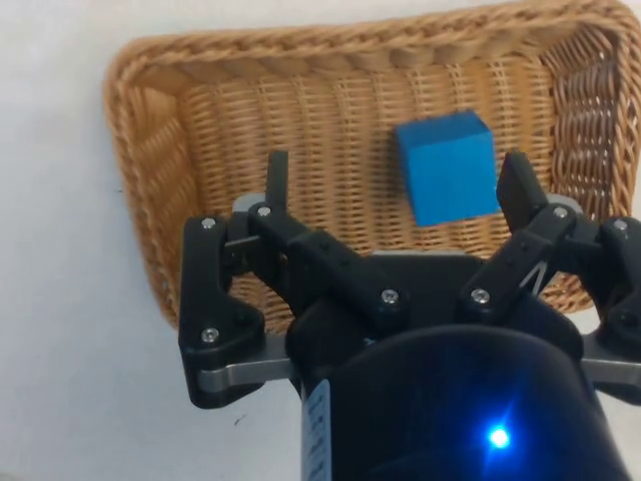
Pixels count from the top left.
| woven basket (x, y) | 151,130 |
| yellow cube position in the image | Not in view |
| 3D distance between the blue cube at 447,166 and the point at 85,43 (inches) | 9.1 |
